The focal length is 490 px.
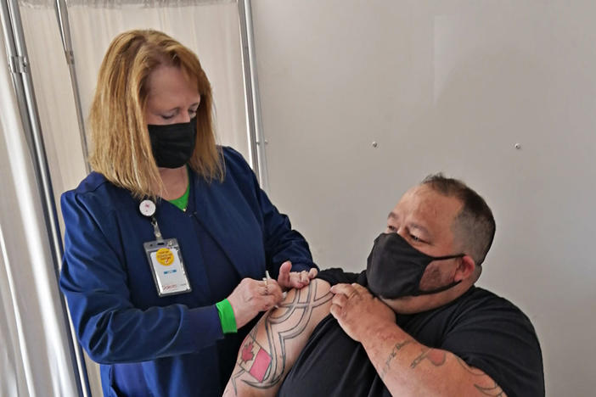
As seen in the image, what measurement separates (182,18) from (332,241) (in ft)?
4.45

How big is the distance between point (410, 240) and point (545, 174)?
1.17 meters

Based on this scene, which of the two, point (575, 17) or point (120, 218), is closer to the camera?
point (120, 218)

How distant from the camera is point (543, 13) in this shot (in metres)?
1.98

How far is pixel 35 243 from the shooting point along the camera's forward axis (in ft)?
6.28

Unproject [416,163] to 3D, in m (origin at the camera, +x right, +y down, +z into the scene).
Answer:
(0.57, -0.17, 2.38)

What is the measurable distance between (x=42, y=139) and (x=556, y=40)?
6.71 ft

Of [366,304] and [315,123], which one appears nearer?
[366,304]

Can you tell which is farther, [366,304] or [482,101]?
[482,101]

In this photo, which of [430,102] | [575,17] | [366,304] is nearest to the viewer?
[366,304]

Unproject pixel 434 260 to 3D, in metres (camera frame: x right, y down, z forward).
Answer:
(0.33, 0.15, 1.21)

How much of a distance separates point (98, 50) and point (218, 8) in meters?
0.60

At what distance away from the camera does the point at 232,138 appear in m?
2.50

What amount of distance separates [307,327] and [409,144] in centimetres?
131

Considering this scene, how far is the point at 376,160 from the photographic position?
248 centimetres

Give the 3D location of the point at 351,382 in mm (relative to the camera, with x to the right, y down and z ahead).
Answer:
(124, 431, 1160)

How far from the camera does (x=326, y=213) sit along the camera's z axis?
2686 millimetres

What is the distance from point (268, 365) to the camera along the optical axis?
51.6 inches

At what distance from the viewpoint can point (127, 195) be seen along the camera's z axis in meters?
1.32

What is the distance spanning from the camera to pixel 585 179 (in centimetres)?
202

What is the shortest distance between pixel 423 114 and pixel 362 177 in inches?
17.5

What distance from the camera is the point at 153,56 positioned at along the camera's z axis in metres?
1.26

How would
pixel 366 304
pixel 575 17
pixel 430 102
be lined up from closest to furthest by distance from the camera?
1. pixel 366 304
2. pixel 575 17
3. pixel 430 102
